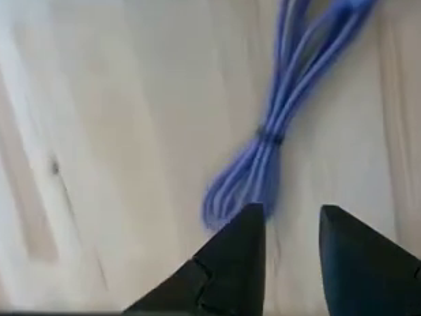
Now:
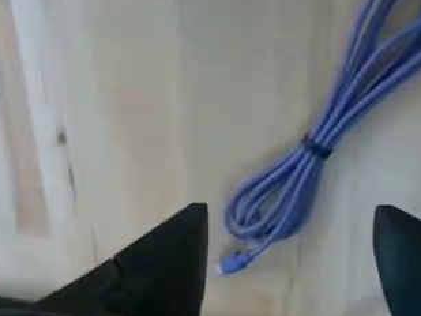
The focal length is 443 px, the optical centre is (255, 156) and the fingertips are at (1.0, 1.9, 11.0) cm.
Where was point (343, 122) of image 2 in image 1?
[286, 109]
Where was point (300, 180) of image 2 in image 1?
[260, 168]
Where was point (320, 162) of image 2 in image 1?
[276, 149]
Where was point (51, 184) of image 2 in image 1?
[52, 210]
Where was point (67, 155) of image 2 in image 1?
[62, 182]
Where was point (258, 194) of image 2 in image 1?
[228, 187]
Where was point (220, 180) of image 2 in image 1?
[195, 181]
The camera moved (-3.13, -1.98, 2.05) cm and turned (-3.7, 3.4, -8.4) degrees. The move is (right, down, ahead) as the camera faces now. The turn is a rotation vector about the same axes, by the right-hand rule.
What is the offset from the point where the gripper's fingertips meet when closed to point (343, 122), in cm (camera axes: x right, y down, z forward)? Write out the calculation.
In image 1: (286, 109)
Lens distortion: small
With the camera's turn undone = (286, 109) rotated by (3.7, -3.4, 8.4) degrees = (269, 83)
Parallax in x = 269 - 343 = -74 px
Pixels from centre = 269 - 255 = 14 px
Depth = (focal length * move right - pixels from centre * move ahead) / parallax = (443 * (-3.13) - 14 * 2.05) / (-74) = (-1386.59 - 28.7) / (-74) = -1415.29 / (-74) = 19.1 cm
Right of the camera = (x - centre x) * depth / focal length = (343 - 255) * 19.1 / 443 = 3.8 cm
Down from the camera = (y - centre y) * depth / focal length = (122 - 156) * 19.1 / 443 = -1.5 cm
From the fingertips = (right, down, depth) - fingertips = (3.8, -1.5, 19.1) - (1.0, 1.9, 11.0) = (2.8, -3.4, 8.1) cm
If I closed now, would that point be between the fingertips? no
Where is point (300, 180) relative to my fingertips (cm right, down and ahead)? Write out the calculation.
In image 1: (260, 168)
Lens distortion: small
With the camera's turn undone = (260, 168) rotated by (3.7, -3.4, 8.4) degrees = (234, 138)
Parallax in x = 234 - 300 = -66 px
Pixels from centre = 234 - 255 = -21 px
Depth = (focal length * move right - pixels from centre * move ahead) / parallax = (443 * (-3.13) - (-21) * 2.05) / (-66) = (-1386.59 - (-43.05)) / (-66) = -1343.54 / (-66) = 20.4 cm
Right of the camera = (x - centre x) * depth / focal length = (300 - 255) * 20.4 / 443 = 2.1 cm
Down from the camera = (y - centre y) * depth / focal length = (180 - 156) * 20.4 / 443 = 1.1 cm
From the fingertips = (right, down, depth) - fingertips = (2.1, 1.1, 20.4) - (1.0, 1.9, 11.0) = (1.1, -0.8, 9.4) cm
If I closed now, would that point be between the fingertips? no
